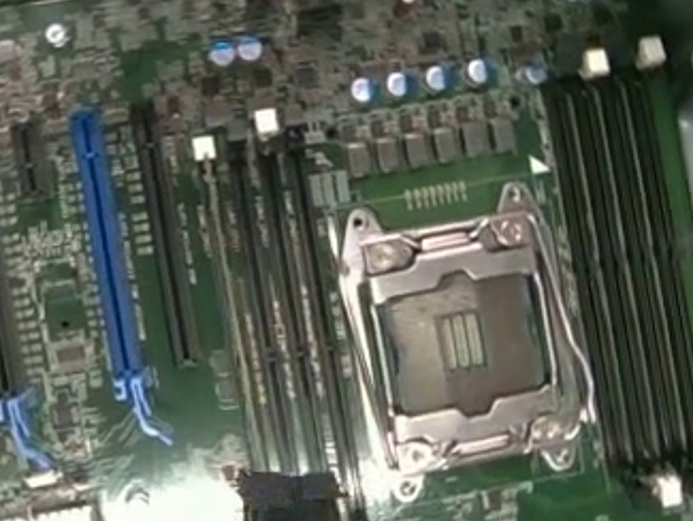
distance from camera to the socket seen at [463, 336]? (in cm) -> 30.9
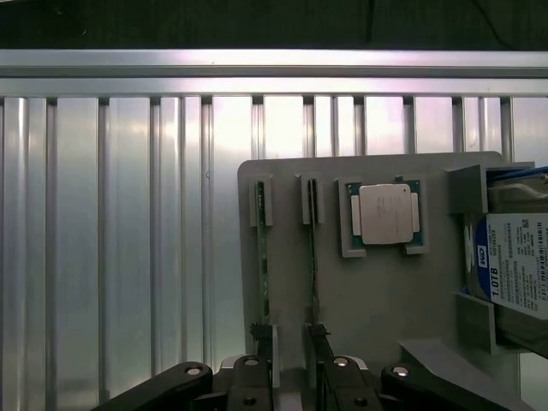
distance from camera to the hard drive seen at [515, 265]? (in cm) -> 20.0
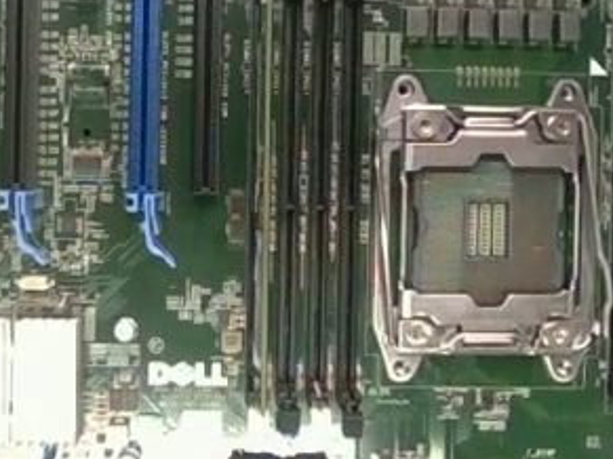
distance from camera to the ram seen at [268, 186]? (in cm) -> 28.3
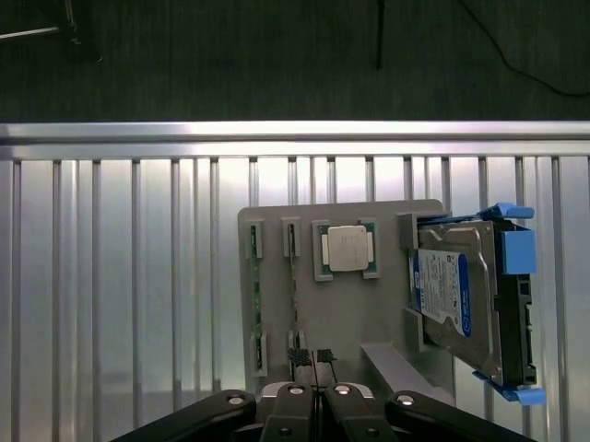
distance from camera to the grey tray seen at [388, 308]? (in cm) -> 36.1
